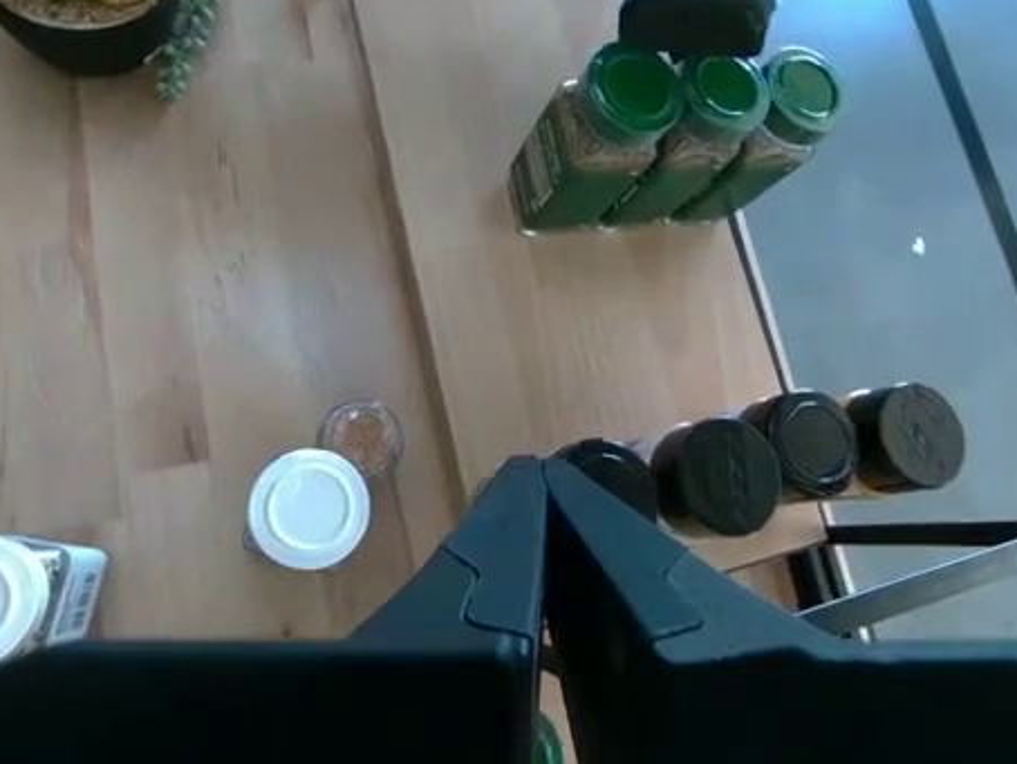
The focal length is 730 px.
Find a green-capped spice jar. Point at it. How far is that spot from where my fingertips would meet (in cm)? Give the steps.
Where the fingertips would meet: at (542, 484), depth ~ 10.9 cm
Green-capped spice jar: at (617, 106), depth ~ 30.1 cm
Ahead = object depth - fingertip depth = 30.1 - 10.9 = 19.2 cm
Right of the fingertips ~ 5.0 cm
Down from the fingertips ~ -12.4 cm
Straight-line distance = sqrt(ahead**2 + right**2 + down**2) = sqrt(19.2**2 + 5.0**2 + (-12.4)**2) = 23.4 cm
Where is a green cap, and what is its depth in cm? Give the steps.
Location: (800, 72)
Opposite edges: (803, 48), (803, 144)
Span in the image = 144 - 48 = 96 px
True span ~ 4.5 cm
Depth = focal length * true span / span in the image = 730 * 4.5 / 96 = 34.2 cm
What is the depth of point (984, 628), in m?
1.455
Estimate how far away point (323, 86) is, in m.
0.433
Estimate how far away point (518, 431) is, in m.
0.366
